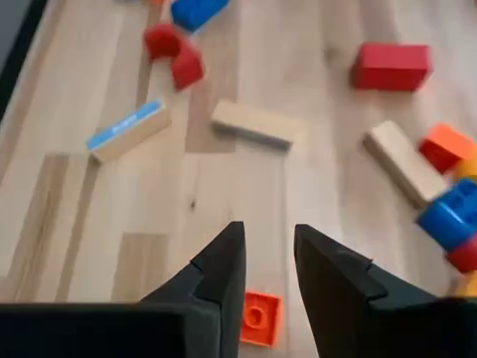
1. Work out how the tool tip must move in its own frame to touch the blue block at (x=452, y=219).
right by 14.6 centimeters / down by 5.4 centimeters / forward by 11.6 centimeters
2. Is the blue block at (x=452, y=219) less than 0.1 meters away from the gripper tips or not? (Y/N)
N
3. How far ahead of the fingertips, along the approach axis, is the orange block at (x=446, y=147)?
14.4 centimeters
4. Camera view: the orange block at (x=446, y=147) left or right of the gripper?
right
